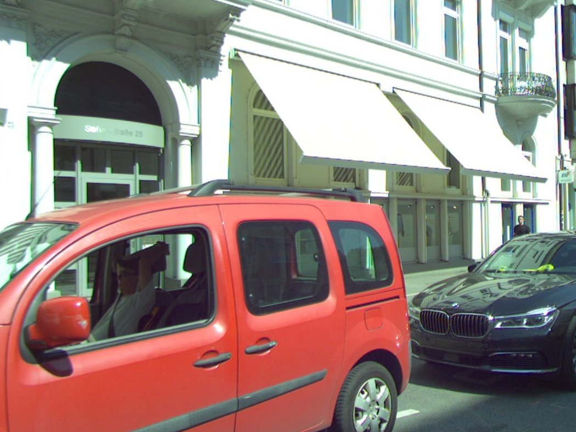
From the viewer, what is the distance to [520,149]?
62.4ft

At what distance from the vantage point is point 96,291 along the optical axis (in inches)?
167

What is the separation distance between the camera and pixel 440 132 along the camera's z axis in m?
13.8

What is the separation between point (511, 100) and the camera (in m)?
17.9

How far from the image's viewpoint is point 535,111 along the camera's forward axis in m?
19.0

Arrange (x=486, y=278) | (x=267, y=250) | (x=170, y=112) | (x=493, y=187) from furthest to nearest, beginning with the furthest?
(x=493, y=187) → (x=170, y=112) → (x=486, y=278) → (x=267, y=250)

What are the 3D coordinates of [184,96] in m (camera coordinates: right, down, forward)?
(-2.03, -2.30, 11.03)

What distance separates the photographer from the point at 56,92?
10223 mm

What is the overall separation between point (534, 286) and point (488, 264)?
1634 millimetres

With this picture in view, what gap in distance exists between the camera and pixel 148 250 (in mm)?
3991

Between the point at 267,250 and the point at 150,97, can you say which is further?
the point at 150,97

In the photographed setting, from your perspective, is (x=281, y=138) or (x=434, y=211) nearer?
(x=281, y=138)

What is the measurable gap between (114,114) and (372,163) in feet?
16.8

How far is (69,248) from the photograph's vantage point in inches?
103

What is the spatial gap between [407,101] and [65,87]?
837 cm

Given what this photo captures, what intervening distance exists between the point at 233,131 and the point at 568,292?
816 centimetres

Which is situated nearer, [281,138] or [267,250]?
[267,250]

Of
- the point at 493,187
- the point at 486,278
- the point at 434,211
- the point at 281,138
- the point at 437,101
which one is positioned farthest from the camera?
the point at 493,187

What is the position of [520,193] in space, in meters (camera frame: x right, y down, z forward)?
(8.39, -0.79, 18.95)

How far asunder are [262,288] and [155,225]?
2.21 m

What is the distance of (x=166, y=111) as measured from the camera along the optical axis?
1127 centimetres

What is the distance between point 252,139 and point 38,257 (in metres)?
9.64

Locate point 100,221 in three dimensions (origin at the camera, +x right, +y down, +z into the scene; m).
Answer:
(-0.91, 0.03, 2.74)
